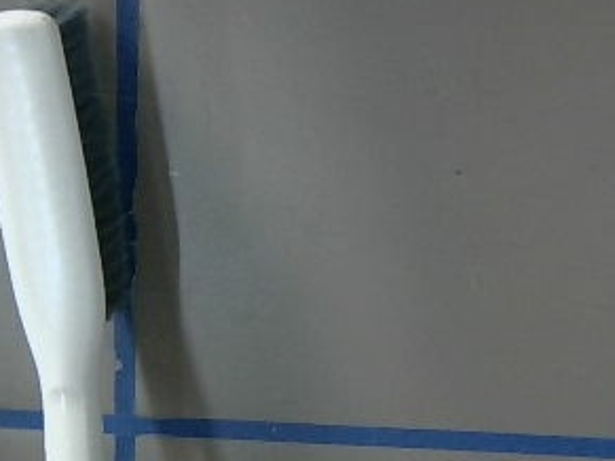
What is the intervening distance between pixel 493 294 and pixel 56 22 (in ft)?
0.74

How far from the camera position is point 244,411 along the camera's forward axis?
47.8cm

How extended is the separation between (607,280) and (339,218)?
12.6cm

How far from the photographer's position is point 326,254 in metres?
0.46

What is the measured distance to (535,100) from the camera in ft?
1.40

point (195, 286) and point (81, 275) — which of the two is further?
point (195, 286)

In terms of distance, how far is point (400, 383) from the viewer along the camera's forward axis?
1.533ft

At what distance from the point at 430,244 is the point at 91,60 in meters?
0.17

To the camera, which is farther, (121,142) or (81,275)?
(121,142)

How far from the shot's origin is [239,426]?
480 millimetres

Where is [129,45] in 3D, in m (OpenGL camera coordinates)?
(-0.080, 0.083, -0.439)

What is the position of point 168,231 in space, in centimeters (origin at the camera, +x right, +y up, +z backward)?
(-6.4, 0.0, -46.0)

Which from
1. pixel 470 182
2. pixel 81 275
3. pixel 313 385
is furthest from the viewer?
pixel 313 385

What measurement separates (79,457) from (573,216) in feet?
0.78

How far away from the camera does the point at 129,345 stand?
476mm

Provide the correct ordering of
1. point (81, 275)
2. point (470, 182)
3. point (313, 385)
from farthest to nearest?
1. point (313, 385)
2. point (470, 182)
3. point (81, 275)

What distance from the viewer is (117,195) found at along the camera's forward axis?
450mm

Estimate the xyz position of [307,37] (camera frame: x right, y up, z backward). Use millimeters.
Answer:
(0, 86, -430)

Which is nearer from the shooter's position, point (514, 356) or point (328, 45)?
point (328, 45)

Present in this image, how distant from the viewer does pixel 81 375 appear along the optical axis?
42.1 centimetres

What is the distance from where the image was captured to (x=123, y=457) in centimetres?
49.0

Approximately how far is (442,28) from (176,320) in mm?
184

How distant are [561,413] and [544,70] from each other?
0.16 metres
